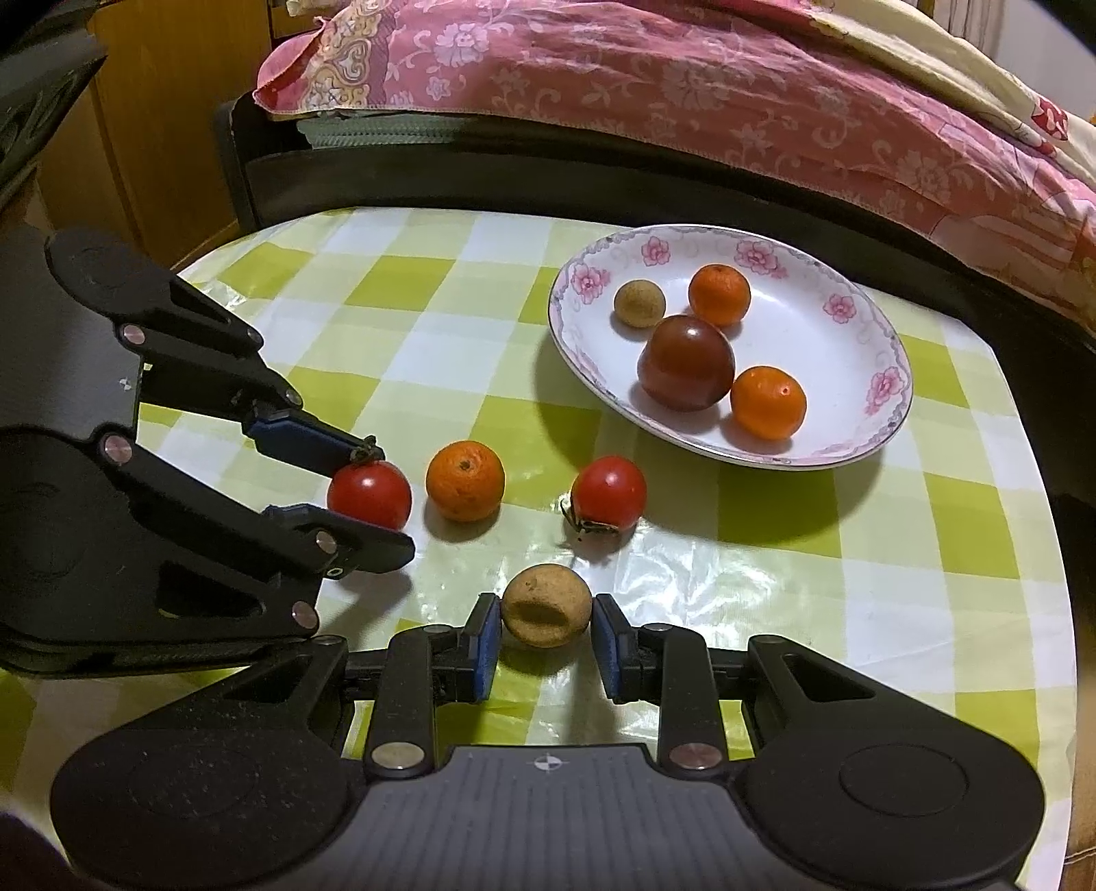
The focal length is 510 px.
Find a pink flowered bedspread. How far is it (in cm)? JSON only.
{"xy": [710, 81], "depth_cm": 23.2}
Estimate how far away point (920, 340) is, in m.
0.258
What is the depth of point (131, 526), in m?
0.072
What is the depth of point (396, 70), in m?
0.274
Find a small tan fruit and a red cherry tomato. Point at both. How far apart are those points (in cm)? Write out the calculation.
Small tan fruit: pixel (546, 601), depth ≈ 14.1 cm
Red cherry tomato: pixel (610, 490), depth ≈ 18.2 cm
Difference across the image ≈ 3.8 cm
Depth difference = 18.2 - 14.1 = 4.1 cm
Total distance = sqrt(difference across the image^2 + depth difference^2) = sqrt(3.8^2 + 4.1^2) = 5.6 cm
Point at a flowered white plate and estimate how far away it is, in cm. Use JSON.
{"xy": [808, 323], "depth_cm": 25.3}
